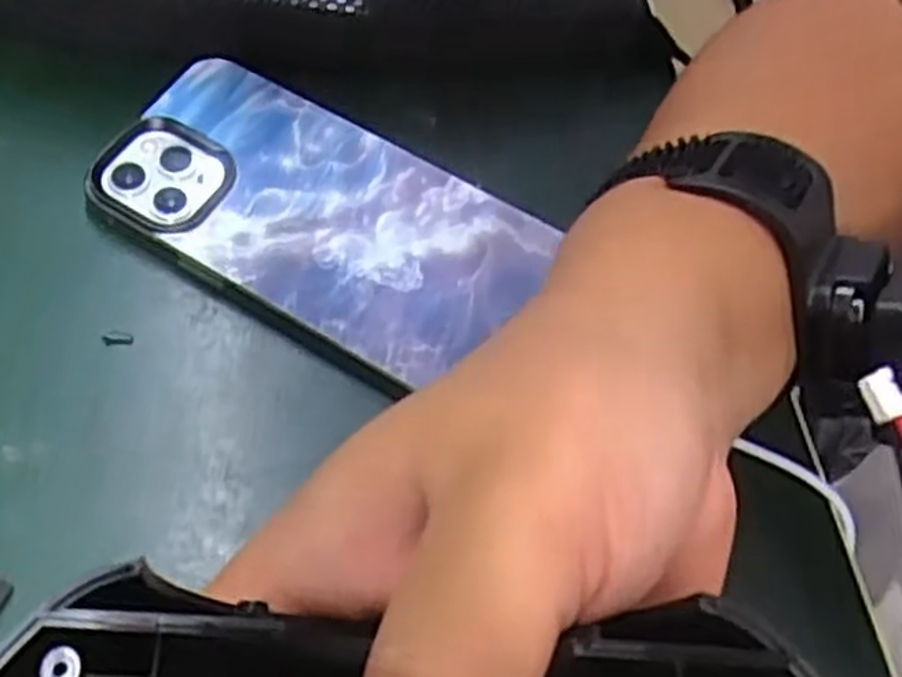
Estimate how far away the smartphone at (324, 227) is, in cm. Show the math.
Edges: (125, 131), (503, 324)
Real size across the line of sight ≈ 14.3 cm
Size in pixels = sqrt((503 - 125)^2 + (324 - 131)^2) = 424 px
Focal length ≈ 950 px
Distance = focal length * real size / size in pixels = 950 * 14.3 / 424 = 32.0 cm
